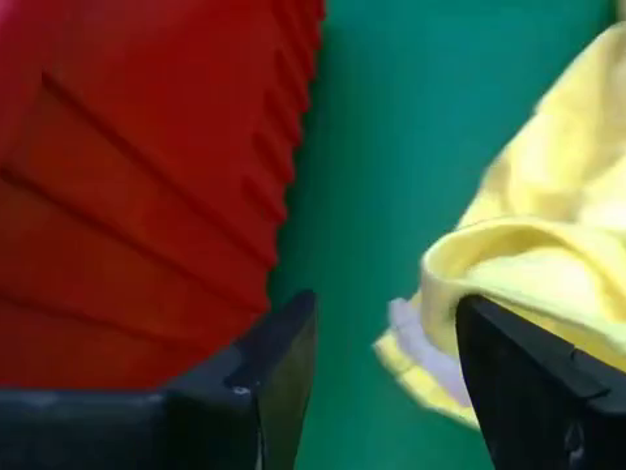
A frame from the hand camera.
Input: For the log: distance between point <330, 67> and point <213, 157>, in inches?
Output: about 8.0 in
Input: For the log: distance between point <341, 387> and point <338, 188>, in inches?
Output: about 5.4 in
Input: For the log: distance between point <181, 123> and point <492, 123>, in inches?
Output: about 8.6 in
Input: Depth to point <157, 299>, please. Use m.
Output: about 0.169 m
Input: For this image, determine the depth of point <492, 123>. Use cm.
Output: about 29.3 cm
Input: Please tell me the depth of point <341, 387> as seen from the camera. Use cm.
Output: about 25.7 cm
